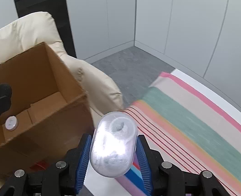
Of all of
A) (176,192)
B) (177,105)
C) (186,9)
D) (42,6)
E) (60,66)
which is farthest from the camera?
(186,9)

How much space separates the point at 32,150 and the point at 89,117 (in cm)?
13.9

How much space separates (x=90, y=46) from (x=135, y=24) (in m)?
0.595

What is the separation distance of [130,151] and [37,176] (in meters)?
0.075

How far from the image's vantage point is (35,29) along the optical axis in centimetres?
45.8

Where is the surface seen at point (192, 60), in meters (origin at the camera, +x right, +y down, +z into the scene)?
(0.663, -0.343, 1.131)

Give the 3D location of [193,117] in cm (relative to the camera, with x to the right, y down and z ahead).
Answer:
(23.4, 5.9, 40.3)

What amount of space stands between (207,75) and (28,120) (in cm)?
132.1

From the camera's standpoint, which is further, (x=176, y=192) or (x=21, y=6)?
(x=21, y=6)

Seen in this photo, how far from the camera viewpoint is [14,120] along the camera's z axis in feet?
1.290

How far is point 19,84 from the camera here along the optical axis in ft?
1.234

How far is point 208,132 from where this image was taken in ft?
1.195

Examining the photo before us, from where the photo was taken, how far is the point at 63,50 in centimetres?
53.9

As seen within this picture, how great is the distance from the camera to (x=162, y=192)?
0.061 m

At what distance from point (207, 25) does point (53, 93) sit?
115.0cm

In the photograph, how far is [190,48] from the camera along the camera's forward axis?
1.089m

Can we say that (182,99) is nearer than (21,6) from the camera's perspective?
Yes

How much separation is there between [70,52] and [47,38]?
677 mm

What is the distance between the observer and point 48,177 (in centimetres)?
5.8

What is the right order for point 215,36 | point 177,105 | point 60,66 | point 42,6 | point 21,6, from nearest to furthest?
1. point 60,66
2. point 177,105
3. point 21,6
4. point 42,6
5. point 215,36

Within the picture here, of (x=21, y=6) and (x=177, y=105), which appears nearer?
(x=177, y=105)

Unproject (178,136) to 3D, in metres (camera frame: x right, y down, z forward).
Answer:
(0.163, 0.107, 0.359)

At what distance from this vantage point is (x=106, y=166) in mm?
104
